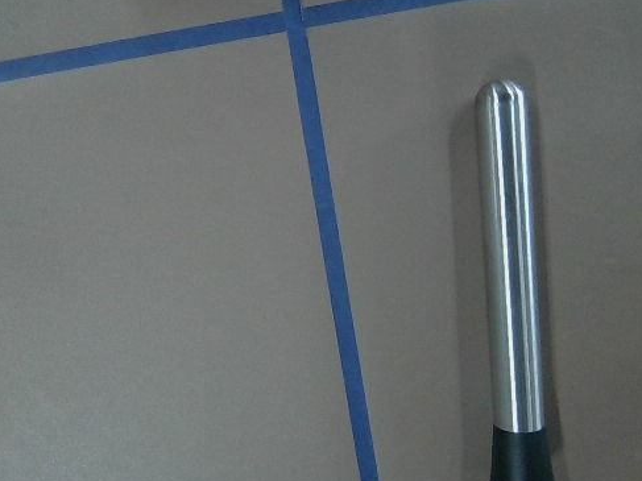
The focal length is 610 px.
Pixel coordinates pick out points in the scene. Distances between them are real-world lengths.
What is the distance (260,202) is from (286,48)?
0.256 feet

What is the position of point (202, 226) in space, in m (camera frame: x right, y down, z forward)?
(-0.062, -0.008, 0.315)

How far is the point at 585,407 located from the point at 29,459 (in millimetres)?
304

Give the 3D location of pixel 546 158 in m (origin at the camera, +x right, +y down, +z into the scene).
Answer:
(0.115, -0.042, 0.320)

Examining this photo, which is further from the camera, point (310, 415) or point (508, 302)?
point (310, 415)

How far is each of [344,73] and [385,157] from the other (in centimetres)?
4.7

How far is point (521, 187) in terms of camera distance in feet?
1.000

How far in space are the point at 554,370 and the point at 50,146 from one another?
289 millimetres

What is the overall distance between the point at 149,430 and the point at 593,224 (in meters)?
0.259

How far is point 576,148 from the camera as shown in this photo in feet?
1.050

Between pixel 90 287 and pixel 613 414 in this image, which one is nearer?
pixel 90 287

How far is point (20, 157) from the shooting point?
1.005 feet

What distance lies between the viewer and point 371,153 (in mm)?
315

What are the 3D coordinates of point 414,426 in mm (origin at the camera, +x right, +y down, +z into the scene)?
(51, 101, 334)

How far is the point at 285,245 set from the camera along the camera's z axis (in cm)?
31.9

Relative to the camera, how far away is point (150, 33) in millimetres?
302

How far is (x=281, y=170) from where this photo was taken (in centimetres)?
31.4

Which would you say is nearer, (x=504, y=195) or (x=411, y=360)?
(x=504, y=195)

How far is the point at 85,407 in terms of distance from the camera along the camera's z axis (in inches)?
12.77

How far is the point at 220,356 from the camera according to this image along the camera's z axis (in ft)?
1.064

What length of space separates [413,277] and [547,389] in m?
0.096
